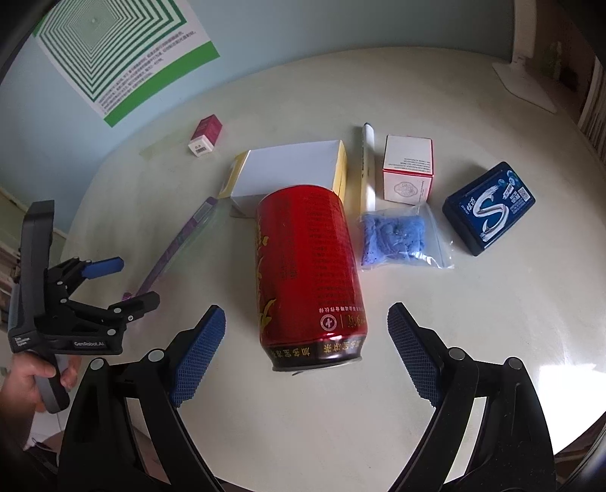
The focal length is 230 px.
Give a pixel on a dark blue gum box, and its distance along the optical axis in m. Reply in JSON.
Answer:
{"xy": [488, 206], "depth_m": 0.138}

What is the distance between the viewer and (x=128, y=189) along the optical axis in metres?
0.367

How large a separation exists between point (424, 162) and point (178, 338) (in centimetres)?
18.6

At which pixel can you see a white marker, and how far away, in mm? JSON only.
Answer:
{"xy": [367, 166], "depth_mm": 199}

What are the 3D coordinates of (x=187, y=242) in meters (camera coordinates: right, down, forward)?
(-0.135, -0.004, 0.241)

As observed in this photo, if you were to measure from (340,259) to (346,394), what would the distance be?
100 mm

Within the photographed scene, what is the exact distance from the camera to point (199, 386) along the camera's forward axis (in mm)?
169

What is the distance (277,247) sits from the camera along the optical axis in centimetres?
13.1

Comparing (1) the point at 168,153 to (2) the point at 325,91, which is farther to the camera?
(1) the point at 168,153

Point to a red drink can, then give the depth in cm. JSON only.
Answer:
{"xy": [306, 273], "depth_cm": 12.1}

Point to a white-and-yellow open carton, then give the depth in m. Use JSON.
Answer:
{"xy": [291, 166], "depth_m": 0.189}

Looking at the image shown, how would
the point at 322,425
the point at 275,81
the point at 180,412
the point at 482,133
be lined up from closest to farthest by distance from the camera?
1. the point at 322,425
2. the point at 180,412
3. the point at 482,133
4. the point at 275,81

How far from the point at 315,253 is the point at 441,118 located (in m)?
0.239

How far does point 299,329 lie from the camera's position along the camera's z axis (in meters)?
0.110

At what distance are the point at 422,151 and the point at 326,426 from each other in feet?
0.724

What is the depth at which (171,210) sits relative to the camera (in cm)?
27.6

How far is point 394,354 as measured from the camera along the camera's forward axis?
0.465 ft

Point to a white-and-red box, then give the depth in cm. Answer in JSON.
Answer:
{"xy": [407, 170], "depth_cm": 15.1}

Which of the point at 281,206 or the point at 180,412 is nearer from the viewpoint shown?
the point at 281,206

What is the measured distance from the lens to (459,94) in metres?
0.223

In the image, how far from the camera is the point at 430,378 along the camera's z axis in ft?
0.207

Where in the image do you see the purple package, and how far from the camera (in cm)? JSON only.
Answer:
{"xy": [170, 253], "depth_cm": 24.4}

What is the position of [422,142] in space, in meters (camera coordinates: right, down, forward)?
(0.094, -0.084, 0.157)
